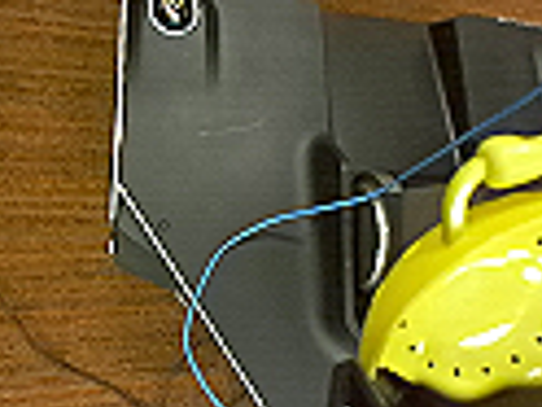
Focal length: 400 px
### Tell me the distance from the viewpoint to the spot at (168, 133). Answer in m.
0.414 m

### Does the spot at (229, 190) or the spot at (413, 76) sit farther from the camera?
the spot at (413, 76)

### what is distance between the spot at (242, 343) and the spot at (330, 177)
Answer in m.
0.188 m

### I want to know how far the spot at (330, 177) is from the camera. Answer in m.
0.416 m

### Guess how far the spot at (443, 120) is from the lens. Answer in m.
0.535 m

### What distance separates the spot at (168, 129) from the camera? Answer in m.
0.415 m

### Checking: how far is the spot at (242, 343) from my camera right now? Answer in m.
0.374 m

